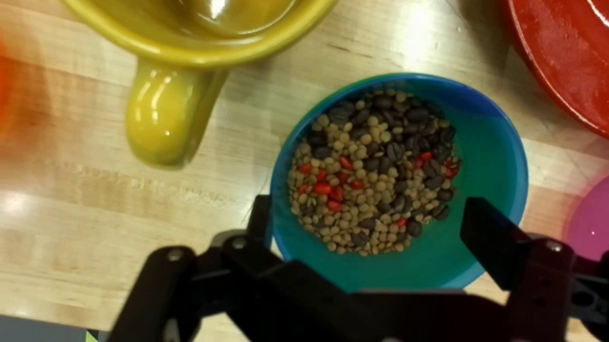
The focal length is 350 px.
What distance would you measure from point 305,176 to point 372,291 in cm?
10.4

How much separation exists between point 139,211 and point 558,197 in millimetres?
269

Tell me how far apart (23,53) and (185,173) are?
10.3cm

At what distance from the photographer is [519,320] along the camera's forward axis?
0.244 ft

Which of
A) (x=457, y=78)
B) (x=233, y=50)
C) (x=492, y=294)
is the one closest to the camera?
(x=233, y=50)

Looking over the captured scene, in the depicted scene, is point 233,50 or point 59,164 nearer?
point 233,50

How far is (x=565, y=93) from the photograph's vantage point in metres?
0.179

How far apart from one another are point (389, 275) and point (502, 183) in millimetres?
78

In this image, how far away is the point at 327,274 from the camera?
0.624ft

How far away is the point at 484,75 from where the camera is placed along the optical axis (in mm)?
199

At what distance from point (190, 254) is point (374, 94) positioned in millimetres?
126

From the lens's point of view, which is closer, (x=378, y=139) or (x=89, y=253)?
(x=378, y=139)

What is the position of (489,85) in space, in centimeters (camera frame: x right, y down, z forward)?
(10.6, -4.9, 20.1)

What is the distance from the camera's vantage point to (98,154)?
20.3 cm

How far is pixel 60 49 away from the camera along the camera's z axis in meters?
0.184

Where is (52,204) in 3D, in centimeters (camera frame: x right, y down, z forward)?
(-15.4, 2.1, 21.3)

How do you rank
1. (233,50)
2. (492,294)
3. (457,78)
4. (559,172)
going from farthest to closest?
(492,294)
(559,172)
(457,78)
(233,50)

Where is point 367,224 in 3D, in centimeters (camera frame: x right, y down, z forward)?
(3.6, 3.2, 20.5)

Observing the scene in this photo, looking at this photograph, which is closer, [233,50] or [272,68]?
[233,50]

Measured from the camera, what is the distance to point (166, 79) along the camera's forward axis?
3.95 inches

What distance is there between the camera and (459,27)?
0.190 meters

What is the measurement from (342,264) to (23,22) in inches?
8.39

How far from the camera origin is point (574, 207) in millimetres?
230
